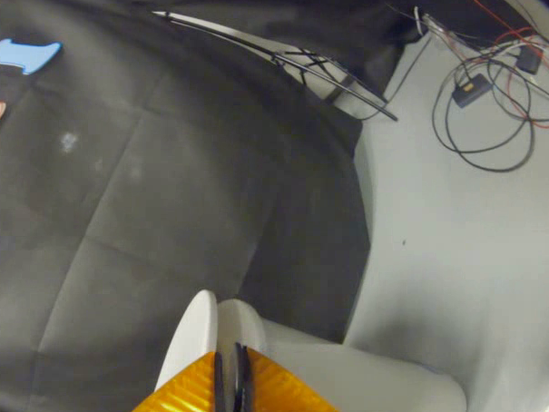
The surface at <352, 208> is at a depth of 32.8 inches.
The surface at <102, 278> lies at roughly 20.9 inches from the camera.
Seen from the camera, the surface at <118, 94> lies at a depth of 24.2 inches.
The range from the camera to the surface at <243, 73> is 31.9 inches.
